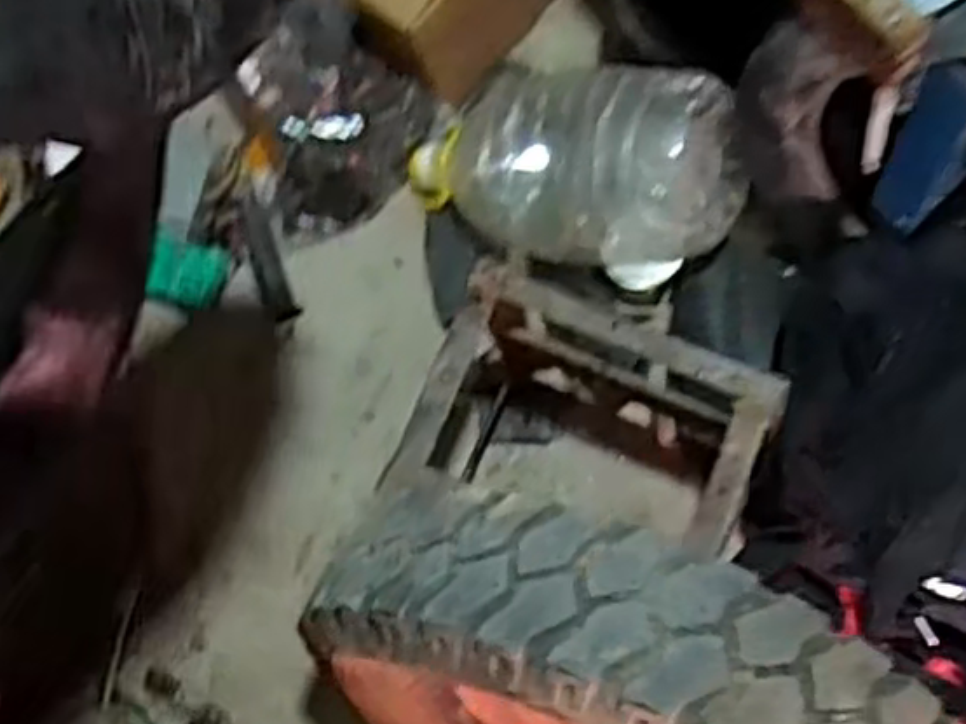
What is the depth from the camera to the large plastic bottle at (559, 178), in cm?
107.8
